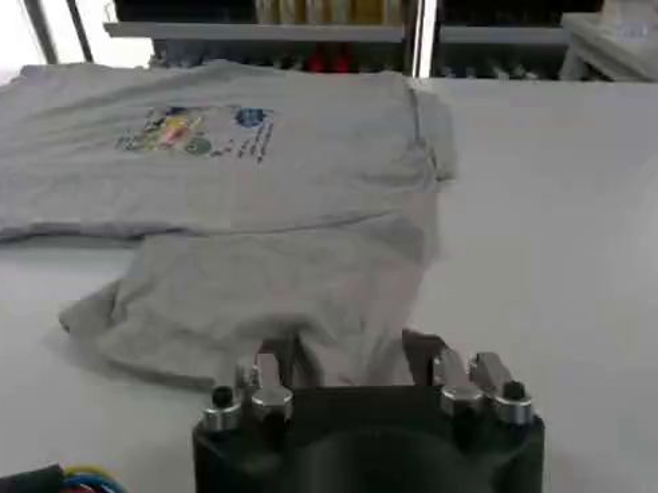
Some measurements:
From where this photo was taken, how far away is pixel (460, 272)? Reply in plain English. It's roughly 25.9 cm from the lens.
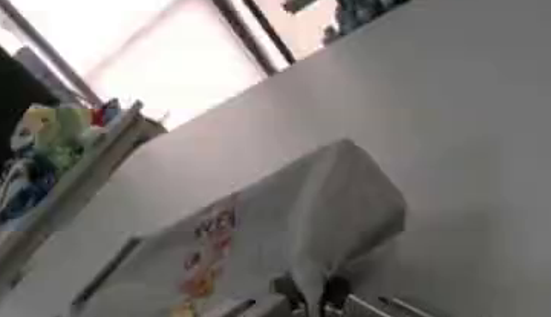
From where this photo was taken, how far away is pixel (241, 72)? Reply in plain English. It's roughly 253.6 cm from the lens.
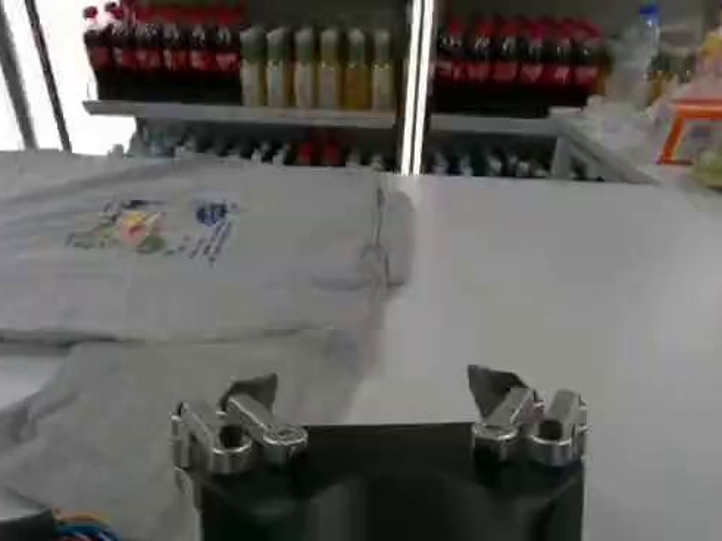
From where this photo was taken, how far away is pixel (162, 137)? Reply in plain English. It's roughly 142.8 cm from the lens.
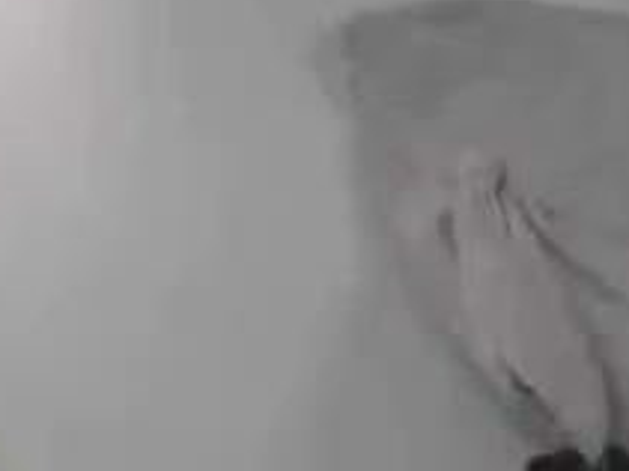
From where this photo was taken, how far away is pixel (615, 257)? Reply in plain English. It's roughly 31.9 cm from the lens.
